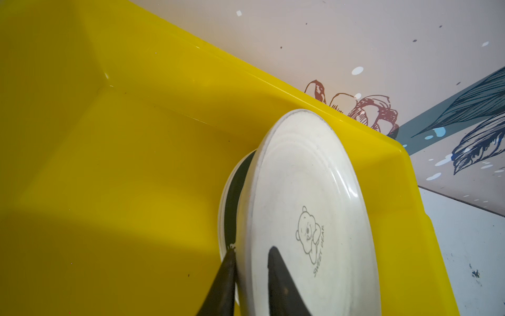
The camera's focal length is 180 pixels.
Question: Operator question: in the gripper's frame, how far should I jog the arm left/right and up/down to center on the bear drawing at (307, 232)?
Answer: right by 49 mm / down by 36 mm

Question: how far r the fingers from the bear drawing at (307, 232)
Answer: 76 mm

